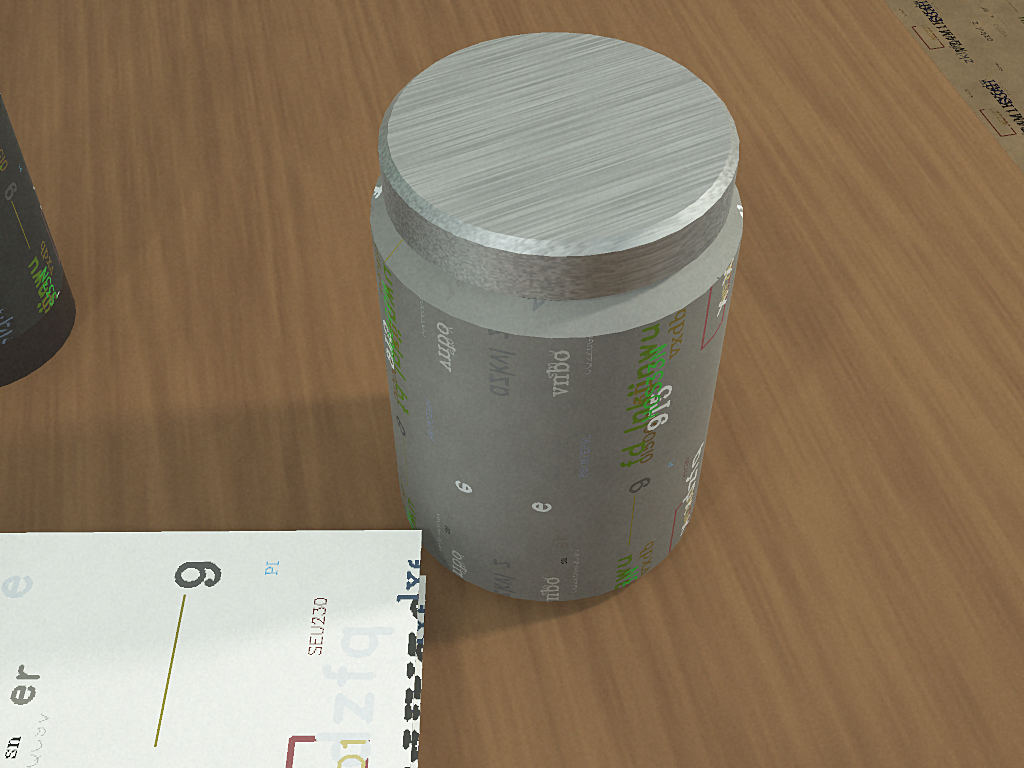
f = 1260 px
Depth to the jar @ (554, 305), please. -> Approximately 0.240 metres
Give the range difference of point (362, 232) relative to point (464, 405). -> Approximately 0.147 metres
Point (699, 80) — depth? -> Approximately 0.262 metres
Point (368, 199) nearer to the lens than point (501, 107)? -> No
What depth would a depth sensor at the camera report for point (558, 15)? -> Approximately 0.495 metres
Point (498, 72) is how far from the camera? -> Approximately 0.264 metres
